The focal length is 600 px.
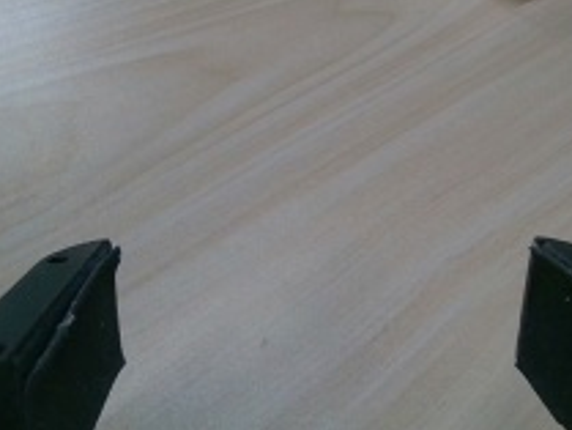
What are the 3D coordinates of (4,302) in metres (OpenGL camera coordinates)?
(-0.036, -0.011, -0.074)

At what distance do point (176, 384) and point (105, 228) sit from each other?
0.05m

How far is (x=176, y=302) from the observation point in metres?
0.15

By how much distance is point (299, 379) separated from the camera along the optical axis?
14.0 cm

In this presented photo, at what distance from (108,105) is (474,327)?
125 mm

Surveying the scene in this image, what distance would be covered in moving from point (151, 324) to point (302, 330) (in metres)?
0.04

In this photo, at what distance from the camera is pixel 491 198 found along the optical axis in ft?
0.62

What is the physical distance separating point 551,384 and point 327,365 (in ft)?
0.20

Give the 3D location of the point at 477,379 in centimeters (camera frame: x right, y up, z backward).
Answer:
(4.8, -4.1, -15.0)

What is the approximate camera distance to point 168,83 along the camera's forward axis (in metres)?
0.19

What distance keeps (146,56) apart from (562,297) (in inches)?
6.13

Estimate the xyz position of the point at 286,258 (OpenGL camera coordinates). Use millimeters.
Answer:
(0, -12, -160)

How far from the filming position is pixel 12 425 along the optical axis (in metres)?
0.06

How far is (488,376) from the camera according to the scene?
0.494 ft

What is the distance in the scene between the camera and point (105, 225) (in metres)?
0.15

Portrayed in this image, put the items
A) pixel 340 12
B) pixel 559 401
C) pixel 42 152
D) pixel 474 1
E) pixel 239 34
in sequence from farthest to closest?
pixel 474 1
pixel 340 12
pixel 239 34
pixel 42 152
pixel 559 401

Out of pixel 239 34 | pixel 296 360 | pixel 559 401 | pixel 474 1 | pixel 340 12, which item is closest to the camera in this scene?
pixel 559 401

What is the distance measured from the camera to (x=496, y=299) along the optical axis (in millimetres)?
166

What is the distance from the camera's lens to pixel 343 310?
0.505 ft

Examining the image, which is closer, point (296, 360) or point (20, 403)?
point (20, 403)

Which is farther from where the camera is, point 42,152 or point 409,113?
point 409,113

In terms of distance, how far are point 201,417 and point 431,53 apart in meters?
0.17

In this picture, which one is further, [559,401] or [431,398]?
[431,398]
